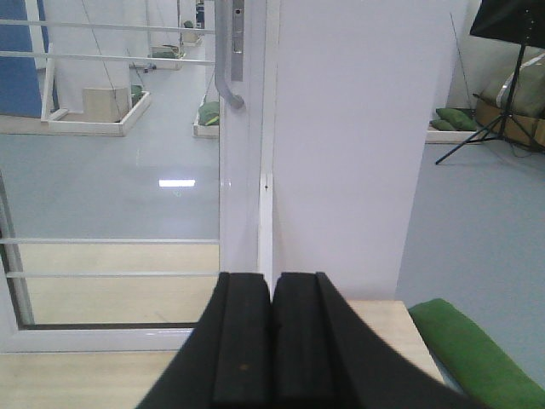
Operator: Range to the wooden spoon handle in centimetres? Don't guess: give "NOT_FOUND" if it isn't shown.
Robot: NOT_FOUND
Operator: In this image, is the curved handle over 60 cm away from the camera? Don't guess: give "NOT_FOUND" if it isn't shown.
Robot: yes
